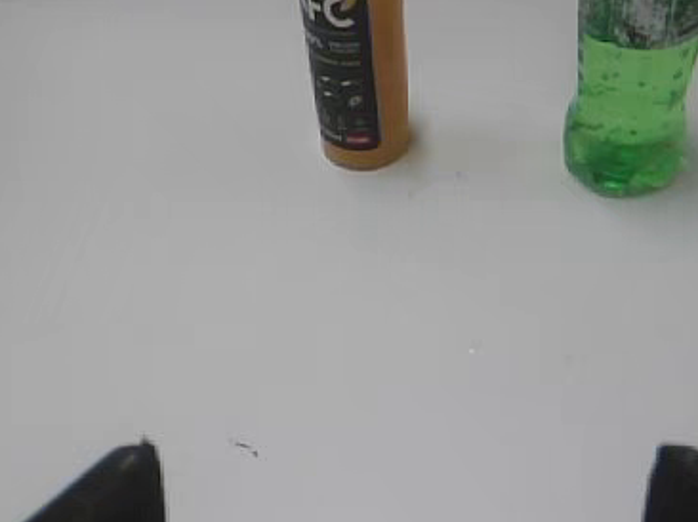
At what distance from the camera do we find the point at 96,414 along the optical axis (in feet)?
1.44

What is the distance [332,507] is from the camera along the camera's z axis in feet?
1.30

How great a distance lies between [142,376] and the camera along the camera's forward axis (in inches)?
17.85

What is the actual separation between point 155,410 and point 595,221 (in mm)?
252

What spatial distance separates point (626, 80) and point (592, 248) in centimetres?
9.6

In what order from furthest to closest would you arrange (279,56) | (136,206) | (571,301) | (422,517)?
(279,56), (136,206), (571,301), (422,517)

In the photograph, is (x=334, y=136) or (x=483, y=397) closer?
(x=483, y=397)

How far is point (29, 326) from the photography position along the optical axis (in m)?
0.48

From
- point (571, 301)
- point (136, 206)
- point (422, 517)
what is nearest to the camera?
point (422, 517)

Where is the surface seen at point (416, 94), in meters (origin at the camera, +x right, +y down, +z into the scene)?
(0.044, -0.107, 0.601)

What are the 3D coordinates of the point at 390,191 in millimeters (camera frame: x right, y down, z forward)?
(24, -40, 536)

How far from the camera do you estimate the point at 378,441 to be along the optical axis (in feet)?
1.37

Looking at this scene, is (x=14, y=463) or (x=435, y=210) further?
(x=435, y=210)

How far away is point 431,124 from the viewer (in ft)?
1.89

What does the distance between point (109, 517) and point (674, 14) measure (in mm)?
373

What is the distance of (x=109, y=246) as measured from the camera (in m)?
0.52

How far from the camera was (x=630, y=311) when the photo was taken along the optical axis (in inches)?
18.12

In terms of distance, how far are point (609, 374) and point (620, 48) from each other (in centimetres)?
15.1

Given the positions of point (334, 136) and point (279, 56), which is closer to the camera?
point (334, 136)

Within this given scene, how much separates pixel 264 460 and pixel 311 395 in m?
0.04

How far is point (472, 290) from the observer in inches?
18.83

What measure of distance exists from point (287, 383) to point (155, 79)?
278mm

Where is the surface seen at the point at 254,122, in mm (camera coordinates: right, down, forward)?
(-59, -87, 591)
